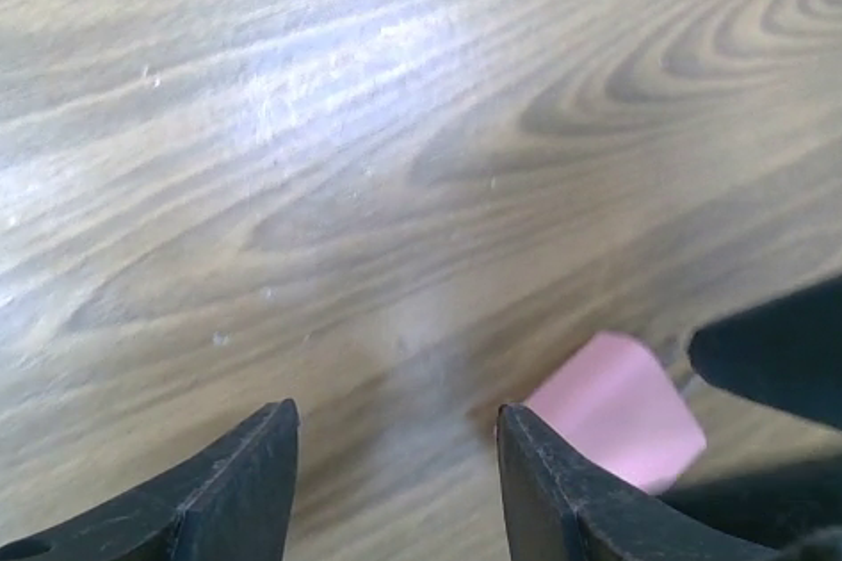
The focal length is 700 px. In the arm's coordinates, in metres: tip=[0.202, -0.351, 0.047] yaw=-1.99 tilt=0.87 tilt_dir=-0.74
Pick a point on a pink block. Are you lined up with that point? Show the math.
Pink block: pixel (611, 401)
Going straight down, the gripper lands at: (355, 394)
Error right in the image ~ 0.063 m
Error up in the image ~ -0.002 m
Image right, in the arm's axes = (cos(yaw), sin(yaw)) = (cos(-1.99), sin(-1.99)) = (-0.407, -0.913)
Image up, in the arm's axes = (-sin(yaw), cos(yaw)) = (0.913, -0.407)
Move = error right * image right + error up * image up = 0.063 * (-0.407, -0.913) + (-0.002) * (0.913, -0.407) = (-0.027, -0.057) m
New position = tip + move = (0.202, -0.351) + (-0.027, -0.057) = (0.175, -0.408) m
Distance to move = sqrt((-0.027)**2 + (-0.057)**2) = 0.063 m
Lined up (within 0.02 m)? 0.063 >= 0.02, so no
